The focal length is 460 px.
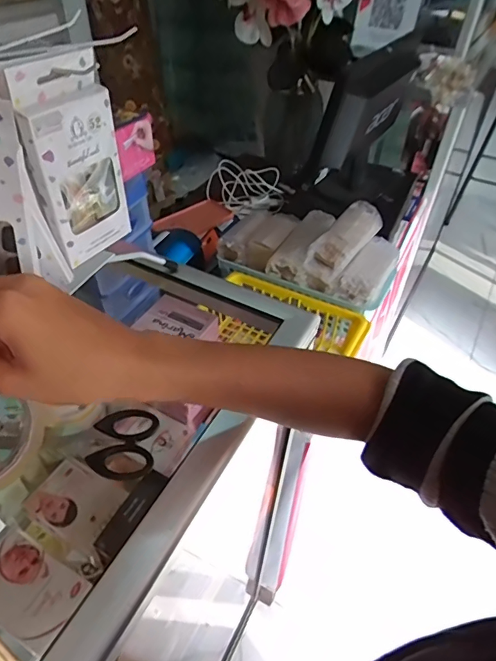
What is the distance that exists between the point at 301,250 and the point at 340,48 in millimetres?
568

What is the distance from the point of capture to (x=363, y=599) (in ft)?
3.751

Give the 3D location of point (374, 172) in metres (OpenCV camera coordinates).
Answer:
(0.284, -0.353, 1.021)

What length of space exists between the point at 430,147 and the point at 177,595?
1.270 metres

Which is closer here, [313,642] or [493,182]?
[313,642]

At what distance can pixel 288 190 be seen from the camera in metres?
1.132

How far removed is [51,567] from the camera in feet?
1.567

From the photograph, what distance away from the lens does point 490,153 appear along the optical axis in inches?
86.08

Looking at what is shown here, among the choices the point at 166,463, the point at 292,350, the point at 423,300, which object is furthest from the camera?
the point at 423,300

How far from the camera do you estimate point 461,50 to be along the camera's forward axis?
1.237 meters

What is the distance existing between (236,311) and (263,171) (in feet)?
2.383

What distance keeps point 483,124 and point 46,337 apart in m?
2.269

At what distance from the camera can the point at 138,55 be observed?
230.0cm

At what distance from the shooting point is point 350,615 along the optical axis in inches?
44.95

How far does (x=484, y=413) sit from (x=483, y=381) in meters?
1.617

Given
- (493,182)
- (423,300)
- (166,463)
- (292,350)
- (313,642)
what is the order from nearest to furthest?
(292,350), (166,463), (313,642), (423,300), (493,182)

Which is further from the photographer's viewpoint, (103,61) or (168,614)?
(103,61)

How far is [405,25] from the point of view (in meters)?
1.101

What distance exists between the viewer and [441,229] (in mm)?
2253

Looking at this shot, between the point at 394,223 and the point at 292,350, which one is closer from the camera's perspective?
the point at 292,350

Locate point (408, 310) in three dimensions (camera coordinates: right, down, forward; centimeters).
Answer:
(68.3, -8.3, 194.5)

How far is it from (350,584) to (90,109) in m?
1.217

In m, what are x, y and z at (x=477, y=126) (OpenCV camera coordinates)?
(1.007, -0.897, 2.002)
